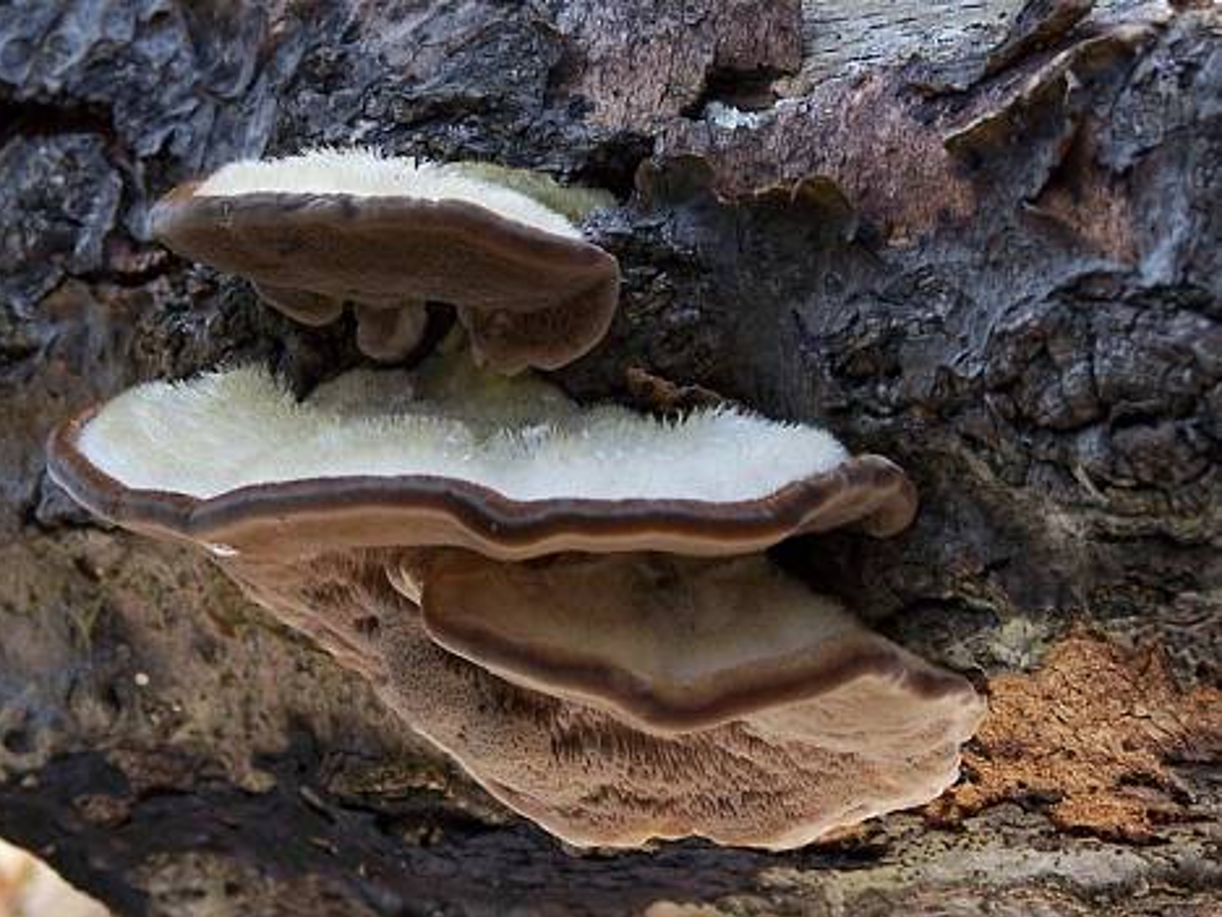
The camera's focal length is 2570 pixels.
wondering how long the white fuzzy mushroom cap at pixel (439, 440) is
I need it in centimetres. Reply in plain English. Tip to tip, the white fuzzy mushroom cap at pixel (439, 440) measures about 5.9 cm.
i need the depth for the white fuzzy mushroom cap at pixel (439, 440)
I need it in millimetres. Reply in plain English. The white fuzzy mushroom cap at pixel (439, 440) appears at a camera distance of 196 mm.
